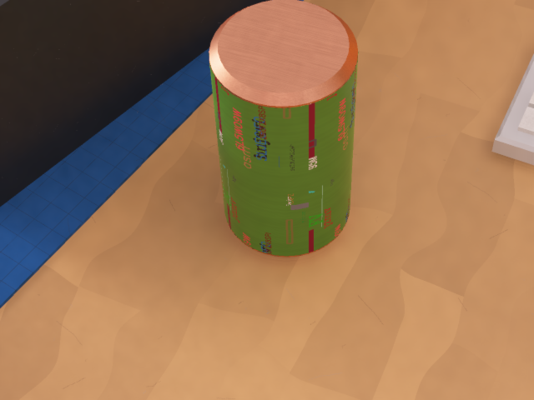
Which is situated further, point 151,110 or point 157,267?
point 151,110

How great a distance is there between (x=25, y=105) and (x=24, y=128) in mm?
15

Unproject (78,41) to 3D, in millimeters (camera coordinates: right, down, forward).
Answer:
(-96, -81, 558)

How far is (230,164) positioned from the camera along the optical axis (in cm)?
51.7

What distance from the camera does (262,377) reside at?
52.0 centimetres

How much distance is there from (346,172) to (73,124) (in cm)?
15.9

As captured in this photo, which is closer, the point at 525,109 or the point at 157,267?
the point at 157,267

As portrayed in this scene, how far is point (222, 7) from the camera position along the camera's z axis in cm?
63.9

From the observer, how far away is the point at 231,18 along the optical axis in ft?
1.619

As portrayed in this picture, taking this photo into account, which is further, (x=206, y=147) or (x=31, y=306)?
(x=206, y=147)

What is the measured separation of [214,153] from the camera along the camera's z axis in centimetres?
60.4

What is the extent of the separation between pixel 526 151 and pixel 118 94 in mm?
224

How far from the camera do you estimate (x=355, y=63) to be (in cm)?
48.0

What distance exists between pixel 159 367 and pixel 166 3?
200 millimetres

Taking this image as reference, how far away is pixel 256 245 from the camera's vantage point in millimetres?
555

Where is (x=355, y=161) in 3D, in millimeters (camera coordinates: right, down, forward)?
(48, -21, 598)

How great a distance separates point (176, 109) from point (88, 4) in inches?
3.74

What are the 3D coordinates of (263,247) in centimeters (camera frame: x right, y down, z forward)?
(-0.2, 2.4, 55.4)

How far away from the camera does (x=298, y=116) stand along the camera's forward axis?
472mm

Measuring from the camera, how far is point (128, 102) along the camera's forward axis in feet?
2.031

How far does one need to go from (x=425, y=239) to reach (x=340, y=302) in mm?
59
